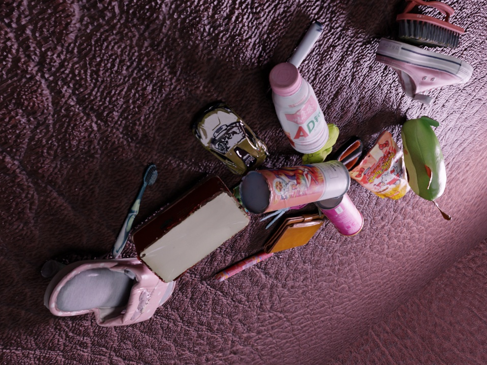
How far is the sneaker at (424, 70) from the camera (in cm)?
81.4
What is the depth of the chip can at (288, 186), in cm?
79.3
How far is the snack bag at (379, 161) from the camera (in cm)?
107.4
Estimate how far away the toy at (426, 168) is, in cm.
104.7
